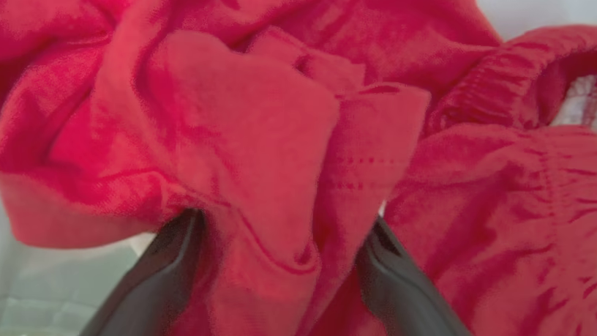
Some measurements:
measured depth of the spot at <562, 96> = 0.120 m
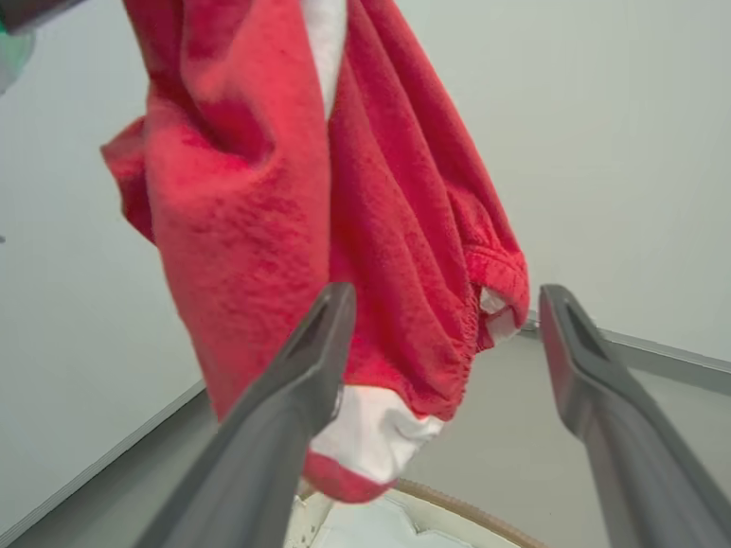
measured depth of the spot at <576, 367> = 0.079 m
